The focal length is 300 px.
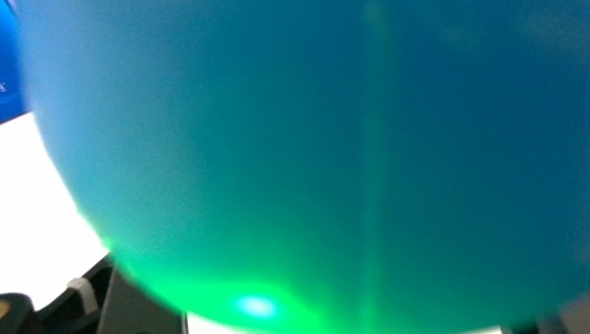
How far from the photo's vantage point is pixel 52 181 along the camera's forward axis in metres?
0.23

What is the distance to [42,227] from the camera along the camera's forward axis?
197mm

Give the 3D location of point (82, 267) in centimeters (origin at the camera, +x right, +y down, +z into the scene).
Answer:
(-12.3, 5.9, 17.5)

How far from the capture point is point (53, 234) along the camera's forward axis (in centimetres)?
19.3

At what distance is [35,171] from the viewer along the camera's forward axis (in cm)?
23.4

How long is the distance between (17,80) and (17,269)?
215 mm

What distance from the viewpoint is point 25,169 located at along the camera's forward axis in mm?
238

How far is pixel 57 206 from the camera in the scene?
208 mm

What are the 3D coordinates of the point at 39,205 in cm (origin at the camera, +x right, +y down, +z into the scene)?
(-17.9, 2.7, 21.1)

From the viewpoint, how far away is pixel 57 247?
0.19 meters

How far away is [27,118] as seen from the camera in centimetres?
28.8

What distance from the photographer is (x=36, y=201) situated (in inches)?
8.42

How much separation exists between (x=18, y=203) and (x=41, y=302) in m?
0.09

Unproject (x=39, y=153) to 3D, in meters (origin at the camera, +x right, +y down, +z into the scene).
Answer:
(-0.212, -0.011, 0.250)
